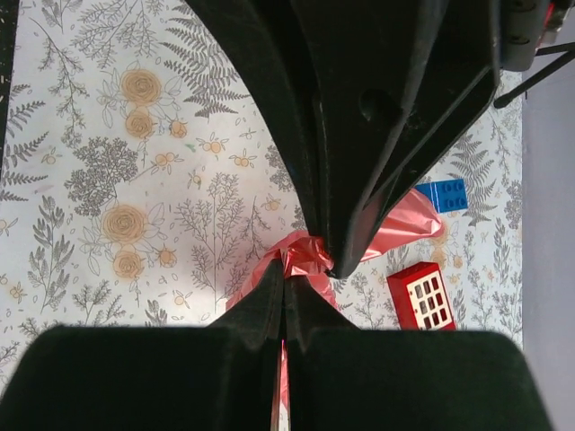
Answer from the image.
Please compute the straight-line distance between the blue brick @ (445, 195) and the spot at (549, 113). (in inches) Roughly is fine. Leave out the unit. -> 14
How long would a straight line from the red knot @ (305, 256) to the spot at (182, 92) be (inches)? Roughly is fine. Leave out the unit. -> 13
how far away is the blue brick @ (445, 195) from the camera in this shot
(in inches) Roughly is fine. Leave out the unit. -> 14
Is it the red knot @ (305, 256) or the spot at (182, 92) that's closer to the camera? -> red knot @ (305, 256)
How far off is the spot at (188, 148) from whoever took this picture (inches)? Roughly is fine. Leave out the unit. -> 15
Find how much deeper the spot at (549, 113) is than the spot at (20, 285) in this image. (in inches) Roughly is fine. Leave out the unit. -> 9
From where this photo was taken, how far away is the spot at (234, 98) (inches)? Roughly is fine. Leave out the unit. -> 16
Which is farther out, the spot at (139, 258) or the spot at (535, 248)? -> spot at (535, 248)
